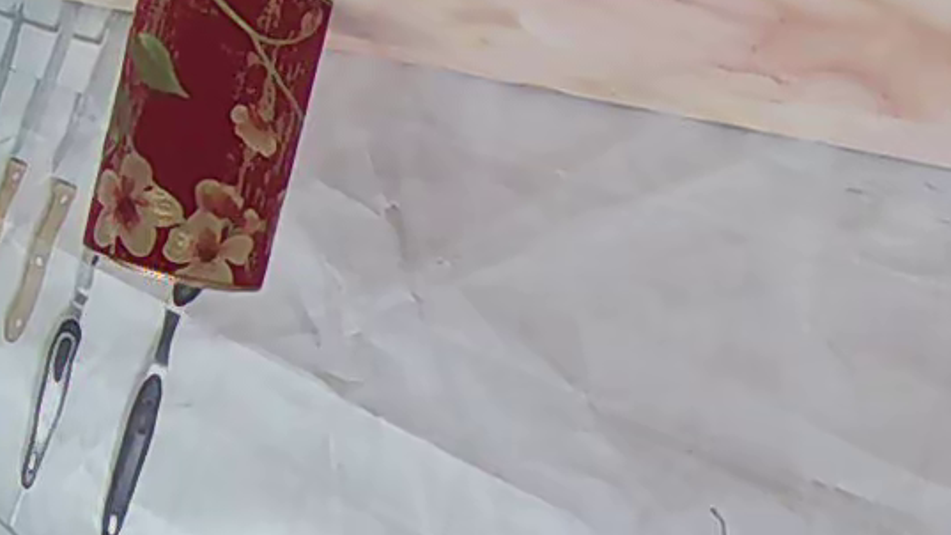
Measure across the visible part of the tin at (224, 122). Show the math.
Physical span ≈ 9.2 cm
Edge pixels: (117, 95), (298, 141)
Span in pixels = √((298 − 117)² + (141 − 95)²) = 187 px
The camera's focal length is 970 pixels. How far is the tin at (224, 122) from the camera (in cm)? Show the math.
Depth = focal length × physical span / span in pixels = 970 × 9.2 / 187 = 47.7 cm
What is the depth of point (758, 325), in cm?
51.9
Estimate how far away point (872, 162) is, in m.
0.502
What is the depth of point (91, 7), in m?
0.828
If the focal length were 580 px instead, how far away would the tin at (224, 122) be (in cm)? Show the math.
Depth = focal length × physical span / span in pixels = 580 × 9.2 / 187 = 28.5 cm
